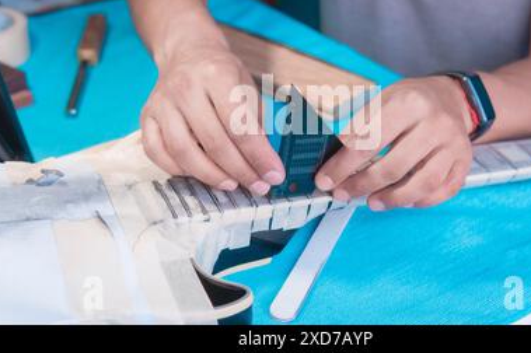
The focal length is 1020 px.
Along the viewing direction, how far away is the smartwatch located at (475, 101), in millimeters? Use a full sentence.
The smartwatch located at (475, 101) has a depth from the camera of 844 millimeters.

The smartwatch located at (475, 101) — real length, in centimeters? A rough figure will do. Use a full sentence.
Lengthwise, the smartwatch located at (475, 101) comes in at around 5 centimeters.

